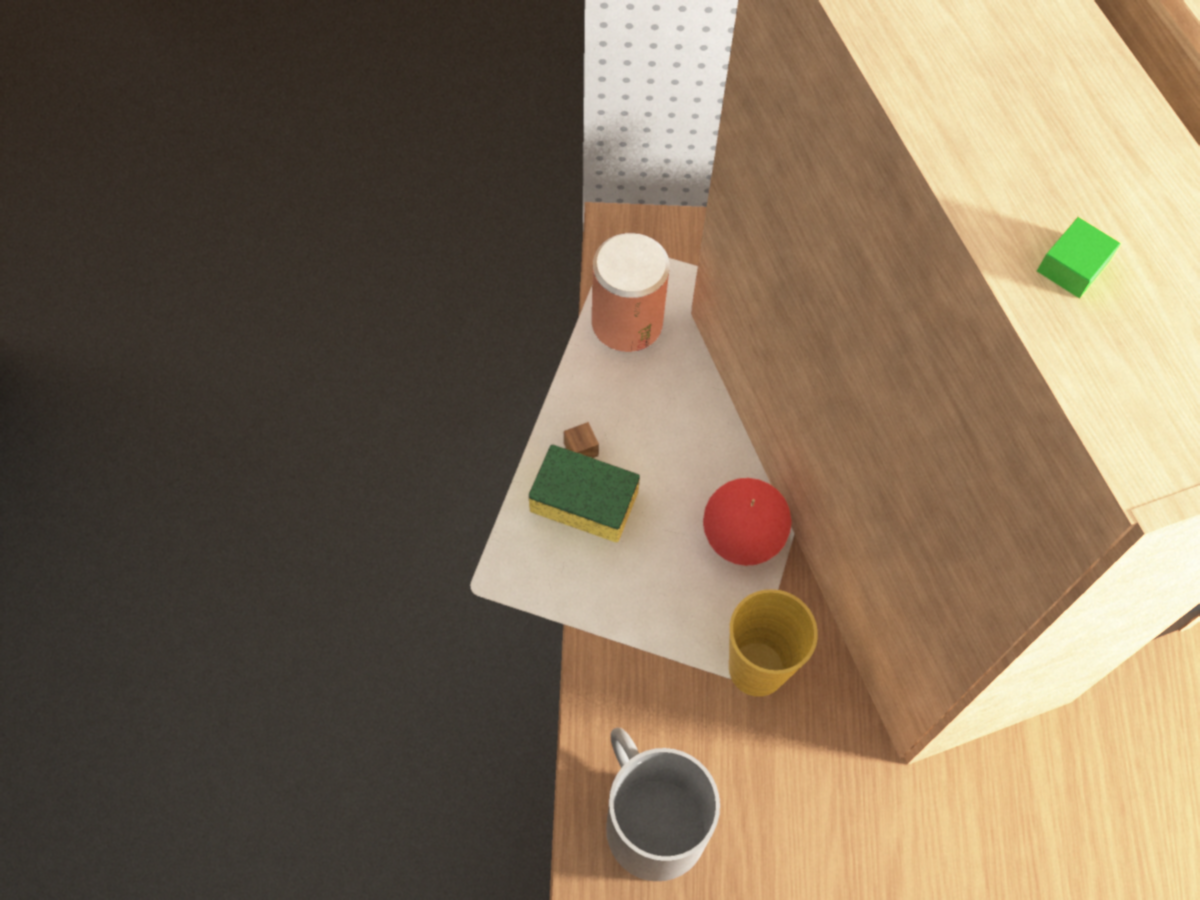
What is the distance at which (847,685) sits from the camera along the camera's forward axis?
3.817 feet

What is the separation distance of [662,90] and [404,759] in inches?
39.18

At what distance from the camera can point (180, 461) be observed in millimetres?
2053

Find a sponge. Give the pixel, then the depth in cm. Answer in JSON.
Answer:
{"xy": [584, 493], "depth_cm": 120.1}

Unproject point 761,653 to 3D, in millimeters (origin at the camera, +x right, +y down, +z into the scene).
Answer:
(147, 186, 1171)

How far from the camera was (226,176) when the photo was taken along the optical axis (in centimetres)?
230.7

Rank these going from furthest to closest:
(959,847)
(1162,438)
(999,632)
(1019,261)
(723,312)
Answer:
(723,312) → (959,847) → (999,632) → (1019,261) → (1162,438)

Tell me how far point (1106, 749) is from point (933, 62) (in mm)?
658

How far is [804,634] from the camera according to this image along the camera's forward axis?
1.10 metres

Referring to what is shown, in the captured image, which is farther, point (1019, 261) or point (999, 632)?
point (999, 632)

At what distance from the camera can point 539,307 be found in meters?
2.20

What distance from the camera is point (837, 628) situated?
1.19m

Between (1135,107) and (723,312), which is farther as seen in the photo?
(723,312)

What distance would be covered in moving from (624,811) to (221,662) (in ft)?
3.25

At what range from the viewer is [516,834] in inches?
71.06

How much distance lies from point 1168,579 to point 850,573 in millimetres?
340

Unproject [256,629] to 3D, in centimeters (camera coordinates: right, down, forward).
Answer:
(-51.7, 27.0, 193.1)

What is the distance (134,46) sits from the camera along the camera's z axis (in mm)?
2440
